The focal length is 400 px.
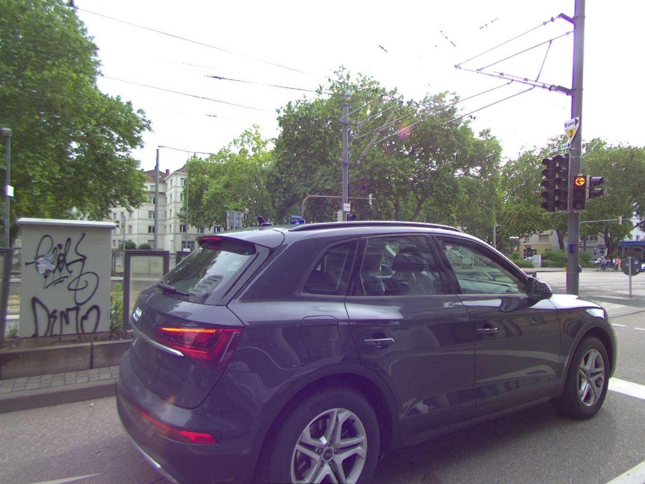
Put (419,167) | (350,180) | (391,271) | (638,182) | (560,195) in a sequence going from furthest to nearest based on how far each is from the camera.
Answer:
(638,182) → (350,180) → (419,167) → (560,195) → (391,271)

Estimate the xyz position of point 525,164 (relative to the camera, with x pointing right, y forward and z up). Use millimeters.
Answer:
(35872, 71708, 13136)

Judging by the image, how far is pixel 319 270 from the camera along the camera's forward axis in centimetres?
254

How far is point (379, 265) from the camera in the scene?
11.7 feet

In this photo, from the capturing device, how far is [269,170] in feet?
145

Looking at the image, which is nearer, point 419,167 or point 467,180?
point 419,167

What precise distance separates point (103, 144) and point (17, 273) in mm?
30400

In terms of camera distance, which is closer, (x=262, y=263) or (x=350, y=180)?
(x=262, y=263)

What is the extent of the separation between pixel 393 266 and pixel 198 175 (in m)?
63.1

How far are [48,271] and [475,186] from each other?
42208mm

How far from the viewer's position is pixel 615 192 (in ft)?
196

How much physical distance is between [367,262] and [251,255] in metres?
1.59

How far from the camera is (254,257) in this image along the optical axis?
7.30ft

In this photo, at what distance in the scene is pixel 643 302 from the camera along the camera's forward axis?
11262 mm

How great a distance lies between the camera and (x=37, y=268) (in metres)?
3.90

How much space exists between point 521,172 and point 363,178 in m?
48.9

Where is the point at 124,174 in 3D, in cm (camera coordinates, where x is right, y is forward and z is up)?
(-1570, 3092, 517)

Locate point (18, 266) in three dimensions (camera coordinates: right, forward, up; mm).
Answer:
(-2978, 3784, -231)

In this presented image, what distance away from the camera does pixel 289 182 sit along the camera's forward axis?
45.4 meters

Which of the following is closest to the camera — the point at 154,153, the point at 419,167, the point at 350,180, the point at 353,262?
the point at 353,262

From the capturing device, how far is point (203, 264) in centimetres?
302

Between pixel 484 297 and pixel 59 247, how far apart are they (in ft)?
13.3

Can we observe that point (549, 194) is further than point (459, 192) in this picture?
No
